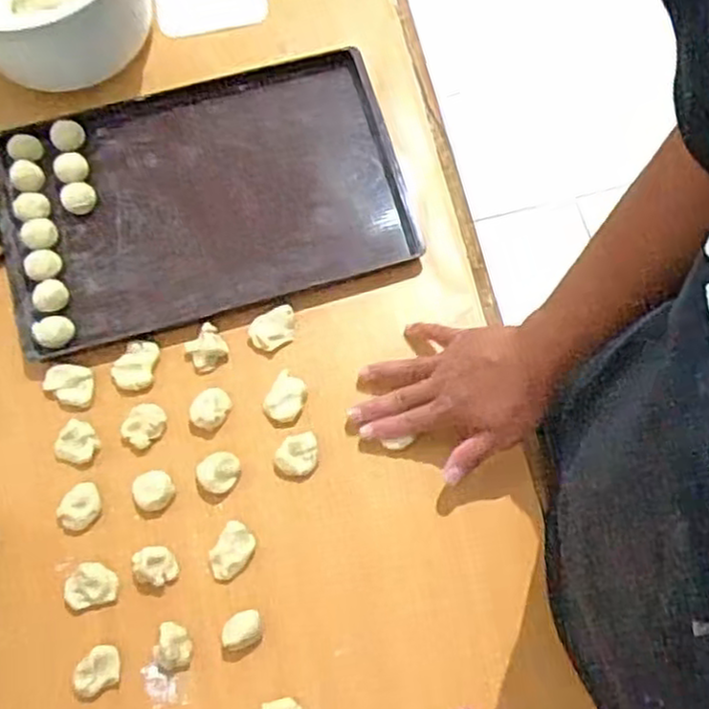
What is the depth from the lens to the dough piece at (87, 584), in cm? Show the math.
Edges: (63, 587), (119, 587)
Real size parallel to the image plane ≈ 4.6 cm
Size in pixels = 119 − 63 = 56 px
Focal length ≈ 740 px
Depth = focal length × real size ÷ size in pixels = 740 × 4.6 ÷ 56 = 60.8 cm
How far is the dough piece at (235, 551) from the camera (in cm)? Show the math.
Edges: (247, 527), (215, 581)
Real size parallel to the image plane ≈ 5.3 cm
Size in pixels = √((247 − 215)² + (581 − 527)²) = 63 px
Depth = focal length × real size ÷ size in pixels = 740 × 5.3 ÷ 63 = 62.3 cm
